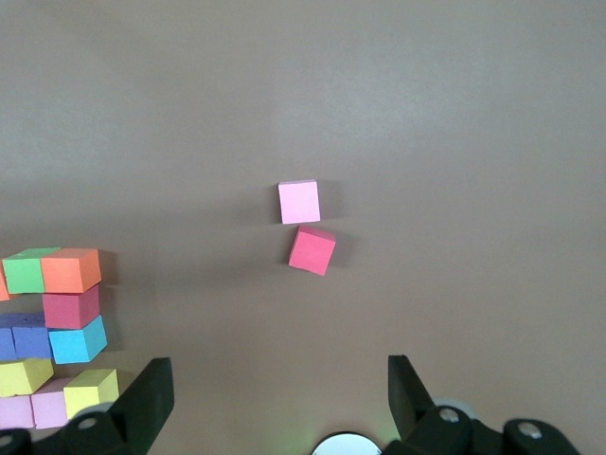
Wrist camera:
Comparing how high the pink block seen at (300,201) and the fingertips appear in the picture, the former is higher.
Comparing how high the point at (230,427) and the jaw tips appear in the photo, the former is lower.
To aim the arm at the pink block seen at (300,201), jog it 0 in to the right and 2 in up.
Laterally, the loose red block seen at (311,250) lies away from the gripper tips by 1 in to the right.
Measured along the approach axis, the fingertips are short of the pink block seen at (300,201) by 16 in.
